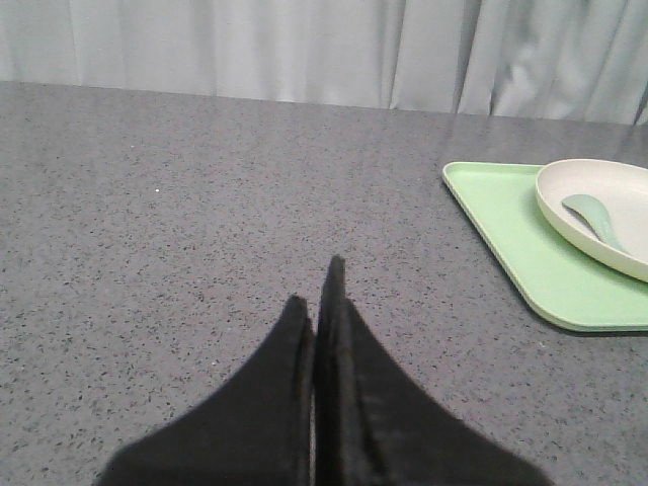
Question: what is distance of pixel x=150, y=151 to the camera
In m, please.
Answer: Roughly 0.547 m from the viewpoint.

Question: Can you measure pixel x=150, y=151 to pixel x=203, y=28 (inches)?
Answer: The distance is about 8.9 in.

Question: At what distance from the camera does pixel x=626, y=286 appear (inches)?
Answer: Depth: 16.9 in.

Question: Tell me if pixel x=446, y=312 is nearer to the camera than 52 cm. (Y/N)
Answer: Y

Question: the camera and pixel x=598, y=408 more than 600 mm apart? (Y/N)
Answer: N

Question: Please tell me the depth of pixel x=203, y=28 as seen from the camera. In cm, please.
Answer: The camera is 67.5 cm from pixel x=203, y=28.

